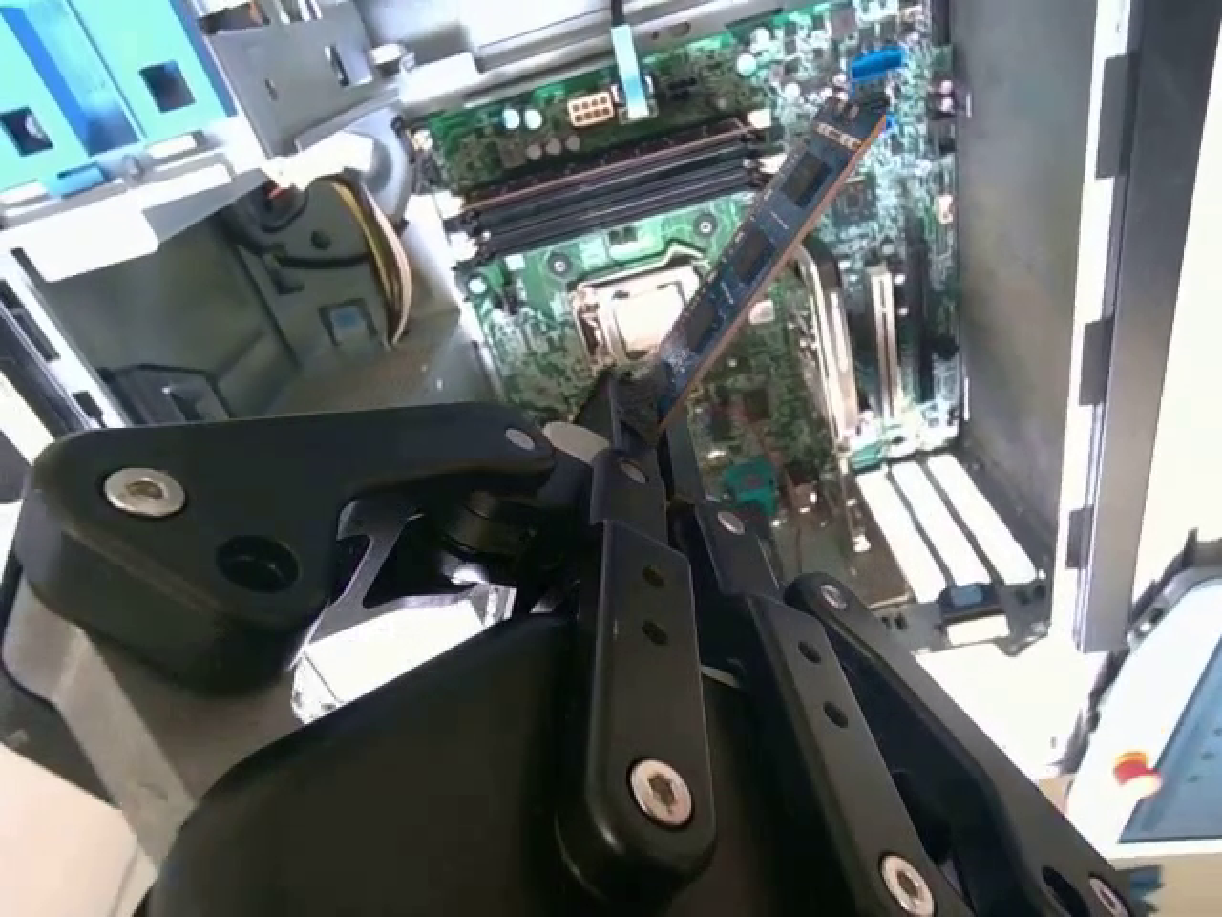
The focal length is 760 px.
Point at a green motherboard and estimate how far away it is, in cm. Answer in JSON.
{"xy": [545, 297], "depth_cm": 39.0}
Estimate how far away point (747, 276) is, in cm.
14.8
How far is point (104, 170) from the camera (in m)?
0.216
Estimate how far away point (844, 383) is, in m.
0.340
